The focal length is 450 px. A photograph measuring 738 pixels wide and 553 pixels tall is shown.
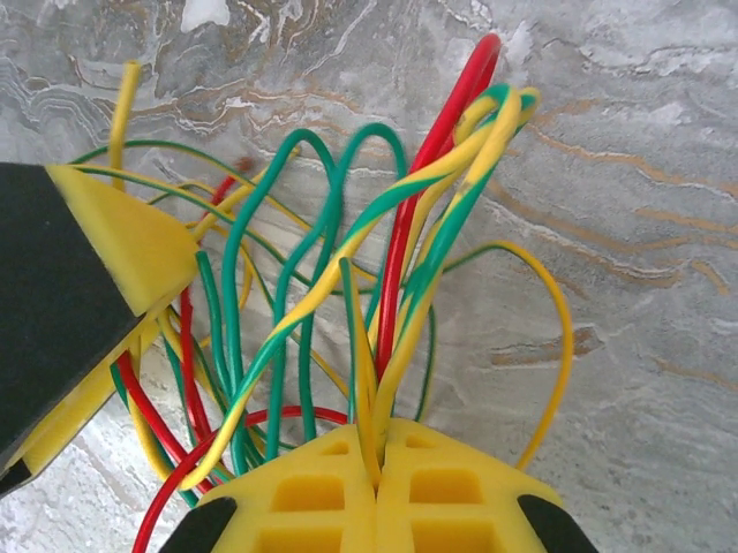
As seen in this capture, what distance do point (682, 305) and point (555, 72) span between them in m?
0.058

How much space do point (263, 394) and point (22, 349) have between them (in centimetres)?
6.9

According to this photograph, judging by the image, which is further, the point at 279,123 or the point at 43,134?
the point at 43,134

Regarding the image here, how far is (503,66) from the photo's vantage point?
0.349 ft

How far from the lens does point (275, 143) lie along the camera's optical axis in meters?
0.135

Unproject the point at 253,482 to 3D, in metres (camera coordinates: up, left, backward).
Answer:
(-0.031, 0.018, -0.069)

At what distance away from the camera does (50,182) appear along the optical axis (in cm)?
8.8

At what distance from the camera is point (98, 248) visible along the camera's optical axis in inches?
3.50

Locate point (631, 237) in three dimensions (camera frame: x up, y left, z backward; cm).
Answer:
(0.8, -5.6, -9.5)

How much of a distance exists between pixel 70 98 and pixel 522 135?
175 mm

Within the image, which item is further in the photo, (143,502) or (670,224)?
(143,502)

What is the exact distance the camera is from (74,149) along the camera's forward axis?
0.176m

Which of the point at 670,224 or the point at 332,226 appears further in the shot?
the point at 332,226

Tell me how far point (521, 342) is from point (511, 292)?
1.2 cm

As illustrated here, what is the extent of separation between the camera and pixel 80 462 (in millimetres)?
174

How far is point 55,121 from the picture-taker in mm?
181

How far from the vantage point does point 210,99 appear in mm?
146
